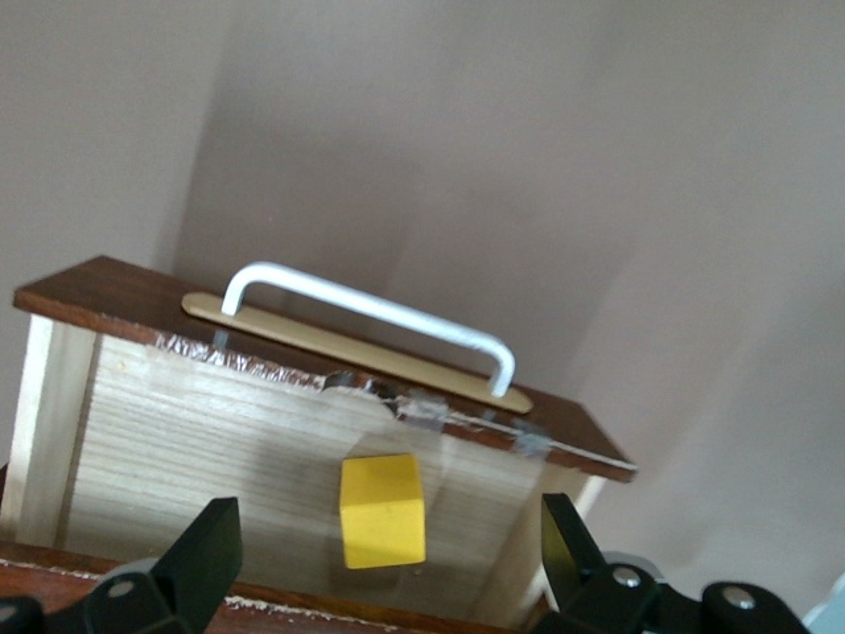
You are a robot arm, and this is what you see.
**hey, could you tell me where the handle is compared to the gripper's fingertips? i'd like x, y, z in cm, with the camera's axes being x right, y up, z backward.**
(-6.9, 8.3, -9.9)

